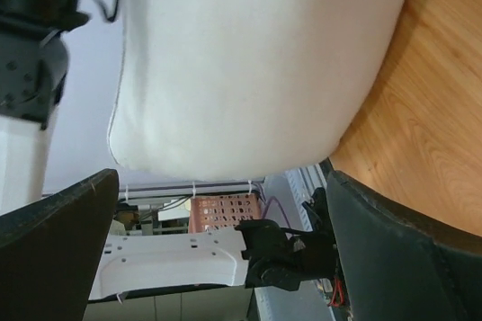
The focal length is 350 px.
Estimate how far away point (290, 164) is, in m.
0.424
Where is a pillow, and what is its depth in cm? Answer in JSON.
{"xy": [248, 37], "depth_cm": 30.6}
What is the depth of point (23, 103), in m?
0.276
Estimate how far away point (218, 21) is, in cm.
29.8
